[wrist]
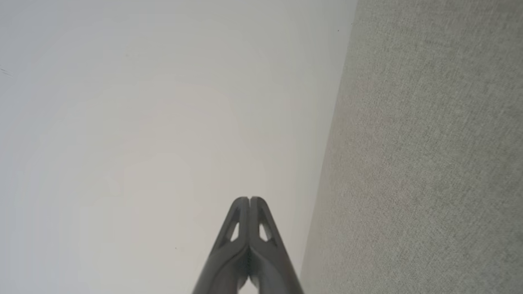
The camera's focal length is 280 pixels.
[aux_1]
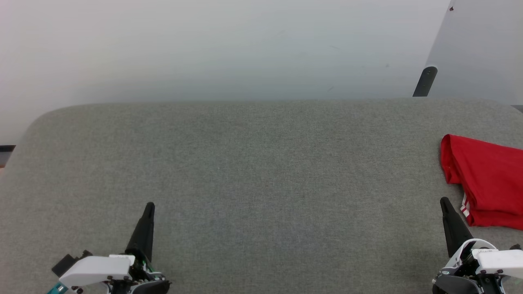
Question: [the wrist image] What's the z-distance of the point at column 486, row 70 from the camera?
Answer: ~5.7 in.

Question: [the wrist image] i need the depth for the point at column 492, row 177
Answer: ~5.6 in.

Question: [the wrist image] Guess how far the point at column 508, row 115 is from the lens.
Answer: ~5.3 in.

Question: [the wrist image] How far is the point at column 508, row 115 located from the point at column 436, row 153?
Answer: ~1.9 in.

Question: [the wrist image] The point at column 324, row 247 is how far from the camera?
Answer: ~15.2 in.

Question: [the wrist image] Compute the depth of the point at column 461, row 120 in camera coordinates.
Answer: ~6.3 in.

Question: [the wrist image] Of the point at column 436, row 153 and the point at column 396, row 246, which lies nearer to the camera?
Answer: The point at column 436, row 153.

